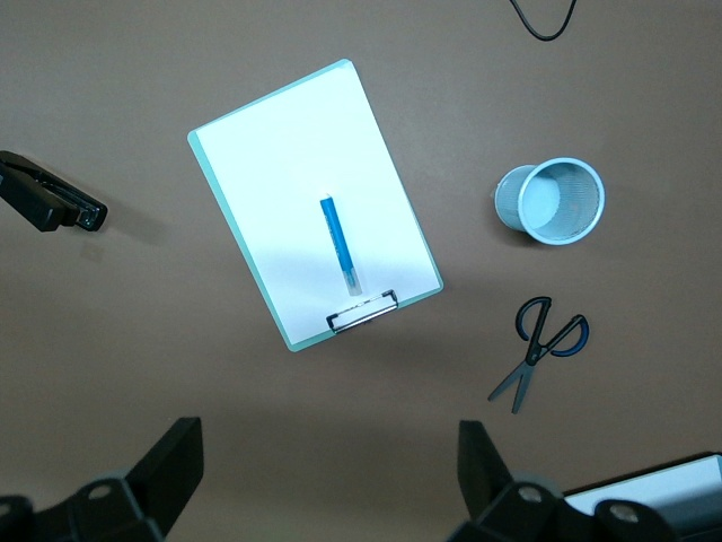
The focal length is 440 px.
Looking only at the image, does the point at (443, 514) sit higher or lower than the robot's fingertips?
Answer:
lower
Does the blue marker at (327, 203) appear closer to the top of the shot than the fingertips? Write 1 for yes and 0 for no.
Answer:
1
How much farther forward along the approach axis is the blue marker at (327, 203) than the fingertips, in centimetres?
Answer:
39.0 centimetres
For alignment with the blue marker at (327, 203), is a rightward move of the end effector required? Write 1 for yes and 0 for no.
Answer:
0
